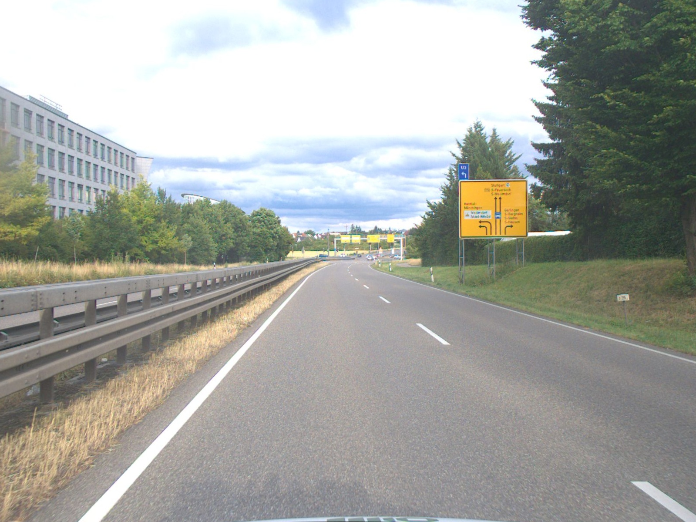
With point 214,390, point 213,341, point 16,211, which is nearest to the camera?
point 214,390

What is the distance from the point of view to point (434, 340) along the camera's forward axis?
13.2 m

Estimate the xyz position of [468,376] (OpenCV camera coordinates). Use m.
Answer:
(1.58, 1.45, 9.24)

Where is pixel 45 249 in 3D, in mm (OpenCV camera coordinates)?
(-26445, -972, 61201)

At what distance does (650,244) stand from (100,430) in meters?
35.5

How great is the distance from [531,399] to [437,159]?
35.0 metres

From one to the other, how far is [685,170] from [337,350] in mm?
12492

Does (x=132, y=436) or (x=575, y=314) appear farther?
(x=575, y=314)

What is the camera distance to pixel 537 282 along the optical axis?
3410 centimetres

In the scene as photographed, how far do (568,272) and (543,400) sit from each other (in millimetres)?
25776

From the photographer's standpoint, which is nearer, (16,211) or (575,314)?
(575,314)

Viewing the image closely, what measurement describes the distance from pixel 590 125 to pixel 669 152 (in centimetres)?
271

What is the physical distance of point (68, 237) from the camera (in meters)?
68.2

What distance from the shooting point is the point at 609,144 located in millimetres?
19981

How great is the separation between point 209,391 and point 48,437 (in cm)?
247

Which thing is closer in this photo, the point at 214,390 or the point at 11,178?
the point at 214,390

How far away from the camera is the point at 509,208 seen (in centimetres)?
4132

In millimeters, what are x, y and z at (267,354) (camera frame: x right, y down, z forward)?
(-1277, 1404, 11086)

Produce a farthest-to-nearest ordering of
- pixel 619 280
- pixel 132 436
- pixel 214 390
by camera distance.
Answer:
pixel 619 280
pixel 214 390
pixel 132 436

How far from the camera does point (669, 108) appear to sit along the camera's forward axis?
56.4ft

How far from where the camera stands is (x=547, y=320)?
18098 millimetres

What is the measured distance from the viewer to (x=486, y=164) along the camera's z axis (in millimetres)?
72366

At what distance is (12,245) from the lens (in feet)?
177
